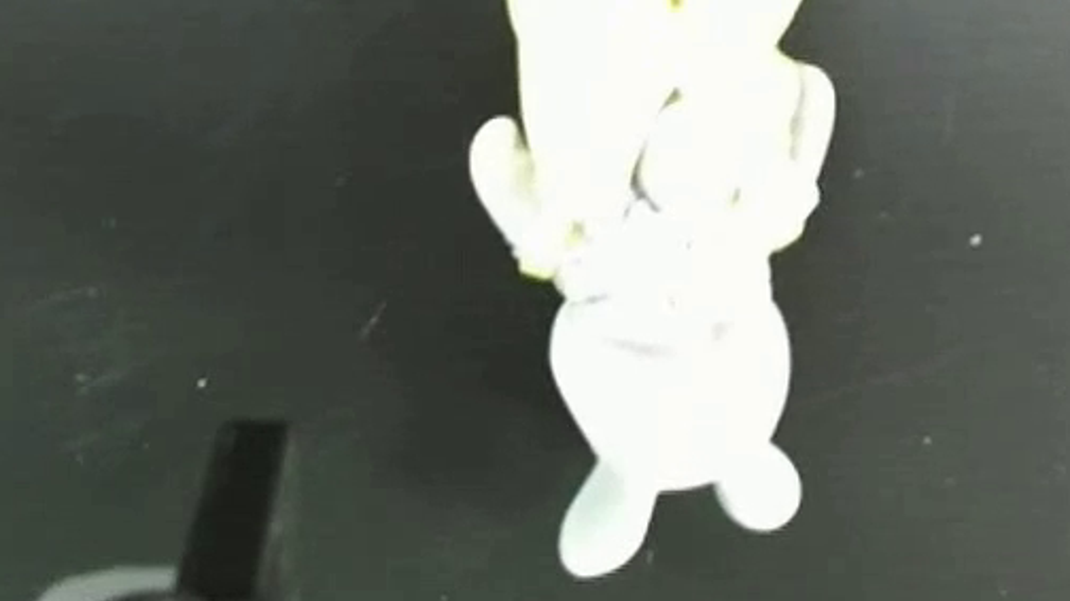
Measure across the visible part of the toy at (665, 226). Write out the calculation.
Real size ≈ 4.2 cm
Endpoints: (515, 257), (815, 197)
Size in pixels = √((815 - 515)² + (257 - 197)²) = 306 px
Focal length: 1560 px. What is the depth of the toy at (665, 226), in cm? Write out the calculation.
Depth = focal length × real size / size in pixels = 1560 × 4.2 / 306 = 21.4 cm
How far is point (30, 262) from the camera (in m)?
0.24
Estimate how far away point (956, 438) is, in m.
0.25
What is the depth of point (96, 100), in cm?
22.4
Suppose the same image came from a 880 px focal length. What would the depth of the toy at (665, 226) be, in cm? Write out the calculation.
Depth = focal length × real size / size in pixels = 880 × 4.2 / 306 = 12.1 cm
